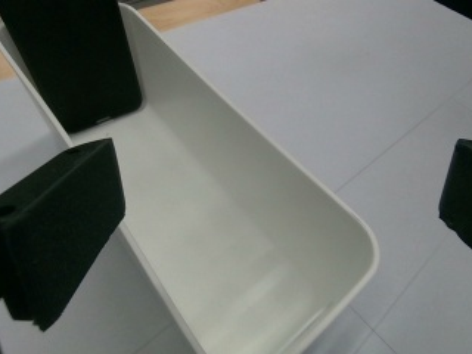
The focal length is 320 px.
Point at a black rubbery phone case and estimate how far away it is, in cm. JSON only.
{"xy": [67, 33], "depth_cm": 23.9}
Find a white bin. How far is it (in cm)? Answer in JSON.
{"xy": [255, 251], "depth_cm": 24.2}
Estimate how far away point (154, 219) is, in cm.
24.7
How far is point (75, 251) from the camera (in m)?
0.07
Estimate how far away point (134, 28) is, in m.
0.26
